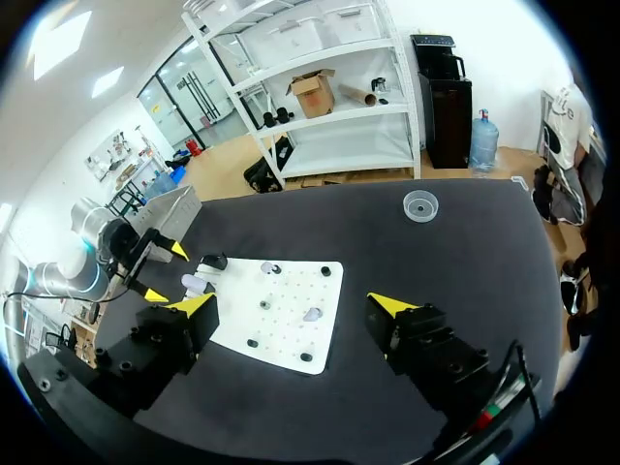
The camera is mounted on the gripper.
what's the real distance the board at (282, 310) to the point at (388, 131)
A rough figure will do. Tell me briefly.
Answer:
Around 72in.
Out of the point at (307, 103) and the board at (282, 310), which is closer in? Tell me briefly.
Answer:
That would be the board at (282, 310).
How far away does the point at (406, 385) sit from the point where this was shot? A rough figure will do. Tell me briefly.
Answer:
Maybe 6in.
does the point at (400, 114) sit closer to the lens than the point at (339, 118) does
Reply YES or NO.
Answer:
NO
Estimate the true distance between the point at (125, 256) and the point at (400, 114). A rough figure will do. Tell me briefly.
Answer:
I get 76in.
